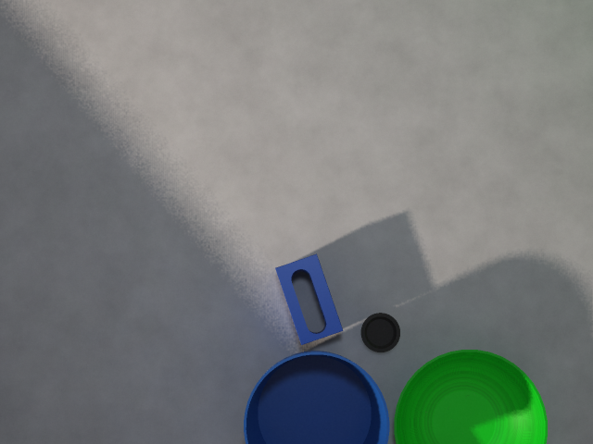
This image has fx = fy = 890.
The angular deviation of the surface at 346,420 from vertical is 90 deg.
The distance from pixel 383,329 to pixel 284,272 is 15.6 cm.
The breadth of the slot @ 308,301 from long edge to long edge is 2.4 cm.
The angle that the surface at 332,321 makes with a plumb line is 90 deg.
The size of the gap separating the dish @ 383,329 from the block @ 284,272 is 2.5 cm.
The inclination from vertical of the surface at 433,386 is 55 deg.
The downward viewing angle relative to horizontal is 84 deg.
